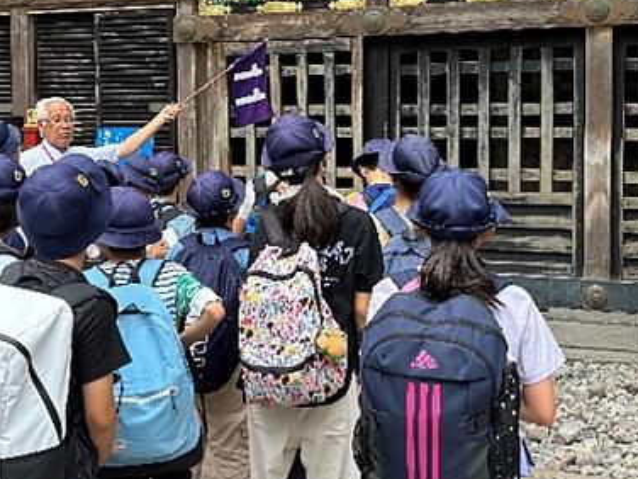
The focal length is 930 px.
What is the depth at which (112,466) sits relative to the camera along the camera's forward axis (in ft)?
10.2

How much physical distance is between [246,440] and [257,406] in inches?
30.5

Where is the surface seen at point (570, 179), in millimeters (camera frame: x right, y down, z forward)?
(2343, -566, 8646)

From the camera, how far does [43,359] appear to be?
2.37m

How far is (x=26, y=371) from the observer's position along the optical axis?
91.7 inches

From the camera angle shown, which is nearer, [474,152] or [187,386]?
[187,386]

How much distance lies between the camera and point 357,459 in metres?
2.83

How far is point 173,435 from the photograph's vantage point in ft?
10.2

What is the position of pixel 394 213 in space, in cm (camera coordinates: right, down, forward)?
(32, -11, 389)

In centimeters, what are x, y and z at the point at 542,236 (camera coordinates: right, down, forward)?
(210, -3, 877)

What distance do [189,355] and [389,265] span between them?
861mm

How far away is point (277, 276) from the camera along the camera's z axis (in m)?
3.22

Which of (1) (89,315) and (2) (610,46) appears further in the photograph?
(2) (610,46)

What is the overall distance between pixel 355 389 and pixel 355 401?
58mm

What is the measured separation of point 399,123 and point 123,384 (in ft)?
21.2

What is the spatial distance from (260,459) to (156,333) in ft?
2.34

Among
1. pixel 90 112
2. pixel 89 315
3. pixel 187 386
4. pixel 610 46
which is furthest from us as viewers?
pixel 90 112

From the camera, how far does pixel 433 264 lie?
8.64 feet

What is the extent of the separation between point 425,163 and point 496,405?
1.29 m

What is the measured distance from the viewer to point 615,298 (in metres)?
8.41

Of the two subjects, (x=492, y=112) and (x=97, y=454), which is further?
(x=492, y=112)

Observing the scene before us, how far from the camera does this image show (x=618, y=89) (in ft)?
27.1

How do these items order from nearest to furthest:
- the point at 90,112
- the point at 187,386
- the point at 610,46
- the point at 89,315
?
the point at 89,315 → the point at 187,386 → the point at 610,46 → the point at 90,112
